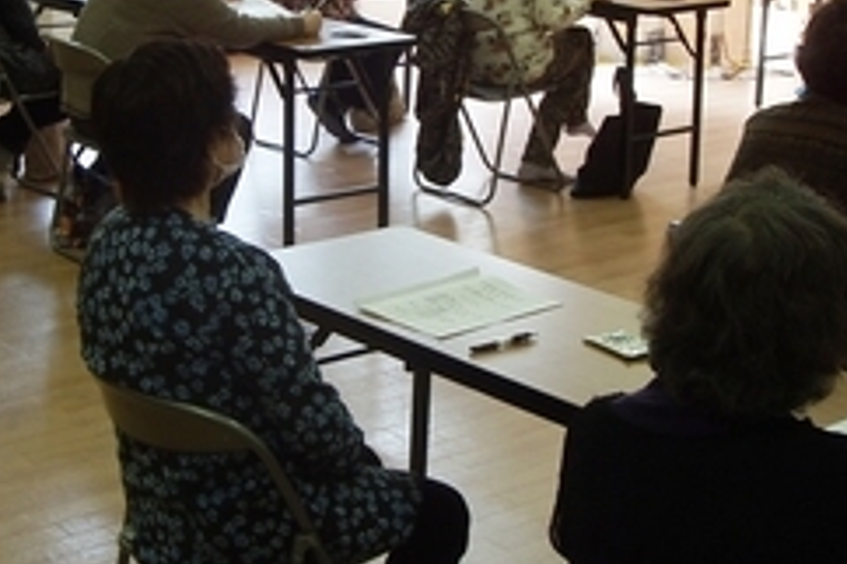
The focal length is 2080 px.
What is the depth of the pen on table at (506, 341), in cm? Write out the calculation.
Opposite edges: (468, 351), (535, 334)
True size ≈ 11.5 cm
Apparent size = √((535 − 468)² + (351 − 334)²) = 69 px
Depth = focal length × true size / apparent size = 2080 × 11.5 / 69 = 346.7 cm
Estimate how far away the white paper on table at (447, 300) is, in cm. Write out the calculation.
Opposite edges: (361, 310), (556, 305)
True size ≈ 34.3 cm
Apparent size = √((556 − 361)² + (310 − 305)²) = 195 px
Depth = focal length × true size / apparent size = 2080 × 34.3 / 195 = 365.9 cm
